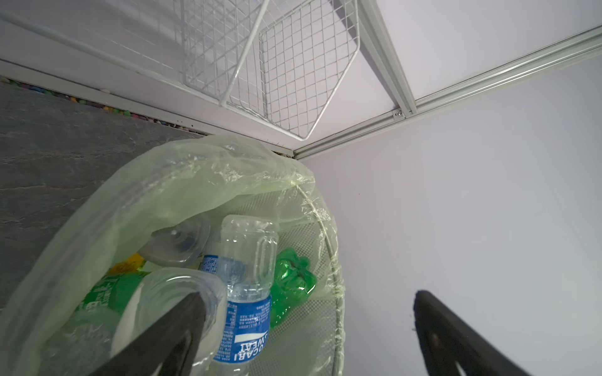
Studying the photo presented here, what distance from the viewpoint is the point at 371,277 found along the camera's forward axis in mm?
631

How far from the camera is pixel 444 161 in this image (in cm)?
54.1

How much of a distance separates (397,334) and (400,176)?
1.344 ft

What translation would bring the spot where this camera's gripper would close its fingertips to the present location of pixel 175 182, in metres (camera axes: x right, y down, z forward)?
(-0.085, -0.053, 0.047)

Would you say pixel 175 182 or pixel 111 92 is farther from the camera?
pixel 111 92

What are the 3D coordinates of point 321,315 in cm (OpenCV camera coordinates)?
(2.0, 14.6, 25.4)

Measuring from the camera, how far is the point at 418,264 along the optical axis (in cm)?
56.4

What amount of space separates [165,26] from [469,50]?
542 mm

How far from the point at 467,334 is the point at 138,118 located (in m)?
0.490

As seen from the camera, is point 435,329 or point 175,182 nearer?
point 435,329

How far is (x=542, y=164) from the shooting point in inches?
17.52

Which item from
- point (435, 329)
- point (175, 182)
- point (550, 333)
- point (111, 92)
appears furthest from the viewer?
point (550, 333)

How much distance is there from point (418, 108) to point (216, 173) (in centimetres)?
57.8

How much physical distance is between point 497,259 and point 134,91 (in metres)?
0.806

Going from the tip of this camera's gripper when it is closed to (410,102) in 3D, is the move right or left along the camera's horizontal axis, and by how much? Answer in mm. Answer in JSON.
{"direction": "right", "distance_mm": 265}

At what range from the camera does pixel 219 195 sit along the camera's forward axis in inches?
7.36

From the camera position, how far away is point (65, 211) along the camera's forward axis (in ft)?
0.928

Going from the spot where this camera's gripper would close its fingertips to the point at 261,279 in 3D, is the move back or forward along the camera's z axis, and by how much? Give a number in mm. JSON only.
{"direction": "forward", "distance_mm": 114}

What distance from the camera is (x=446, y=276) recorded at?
0.531 metres

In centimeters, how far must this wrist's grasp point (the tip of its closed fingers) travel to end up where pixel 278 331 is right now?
18.2

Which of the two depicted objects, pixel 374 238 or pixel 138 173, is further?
pixel 374 238

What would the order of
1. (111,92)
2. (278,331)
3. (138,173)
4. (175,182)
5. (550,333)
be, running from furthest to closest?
(550,333), (111,92), (278,331), (175,182), (138,173)

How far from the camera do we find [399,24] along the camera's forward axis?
0.331 m

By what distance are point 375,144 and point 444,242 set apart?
0.303 m

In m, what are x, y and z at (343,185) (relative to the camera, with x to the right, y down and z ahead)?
(0.125, 0.002, 0.688)

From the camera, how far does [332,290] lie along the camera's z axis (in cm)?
26.5

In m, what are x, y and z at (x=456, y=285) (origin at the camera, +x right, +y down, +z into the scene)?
(0.371, 0.230, 0.519)
